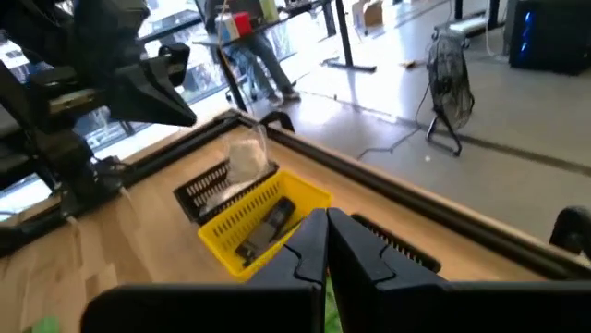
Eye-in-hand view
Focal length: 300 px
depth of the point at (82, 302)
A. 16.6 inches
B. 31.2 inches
A.
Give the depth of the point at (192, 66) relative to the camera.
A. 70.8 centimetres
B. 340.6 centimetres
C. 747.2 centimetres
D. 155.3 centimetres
B.
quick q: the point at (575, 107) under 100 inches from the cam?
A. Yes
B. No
A.
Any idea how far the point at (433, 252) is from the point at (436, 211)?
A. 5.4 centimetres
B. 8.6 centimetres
A.
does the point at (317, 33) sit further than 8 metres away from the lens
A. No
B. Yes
A.
